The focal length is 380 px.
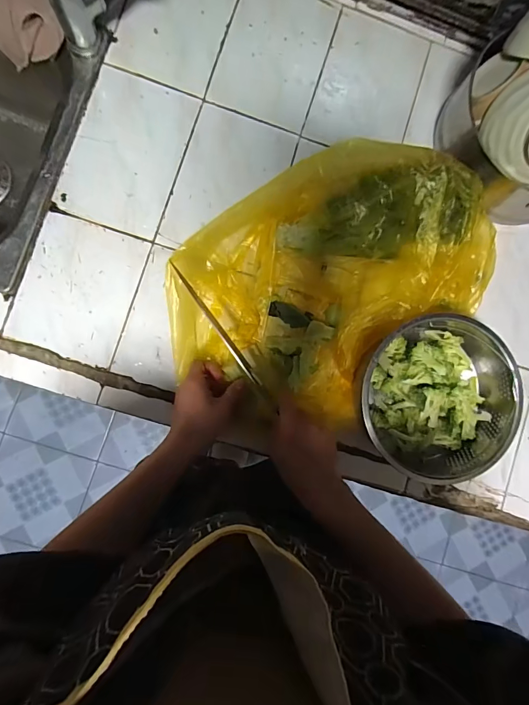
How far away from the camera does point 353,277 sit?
1.661 feet

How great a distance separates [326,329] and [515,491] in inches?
14.54

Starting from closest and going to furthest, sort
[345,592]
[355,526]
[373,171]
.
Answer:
1. [345,592]
2. [355,526]
3. [373,171]

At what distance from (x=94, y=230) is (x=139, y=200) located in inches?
2.93

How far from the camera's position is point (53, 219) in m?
0.514

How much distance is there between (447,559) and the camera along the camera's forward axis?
125.5 centimetres

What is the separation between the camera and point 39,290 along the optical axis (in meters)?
0.510

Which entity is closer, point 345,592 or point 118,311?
point 345,592

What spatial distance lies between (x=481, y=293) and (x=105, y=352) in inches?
20.57

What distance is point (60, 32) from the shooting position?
511 millimetres

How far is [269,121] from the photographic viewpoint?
0.557 metres

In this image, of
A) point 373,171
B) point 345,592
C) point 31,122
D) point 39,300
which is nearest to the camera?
point 345,592

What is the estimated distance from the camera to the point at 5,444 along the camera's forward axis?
115.5 centimetres

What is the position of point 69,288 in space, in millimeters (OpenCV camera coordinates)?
(-266, -87, 516)

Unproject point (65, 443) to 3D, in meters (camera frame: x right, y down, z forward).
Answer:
(-0.620, 0.282, 1.172)

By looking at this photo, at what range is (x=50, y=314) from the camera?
1.679 feet

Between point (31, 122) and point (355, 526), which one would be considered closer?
point (355, 526)

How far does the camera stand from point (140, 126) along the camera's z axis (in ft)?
1.753

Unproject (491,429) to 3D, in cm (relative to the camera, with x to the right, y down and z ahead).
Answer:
(31.1, 10.5, 51.7)

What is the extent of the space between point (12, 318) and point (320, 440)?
435mm

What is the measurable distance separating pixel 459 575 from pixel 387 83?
143.2 cm

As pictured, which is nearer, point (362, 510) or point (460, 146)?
point (362, 510)

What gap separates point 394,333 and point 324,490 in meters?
0.211
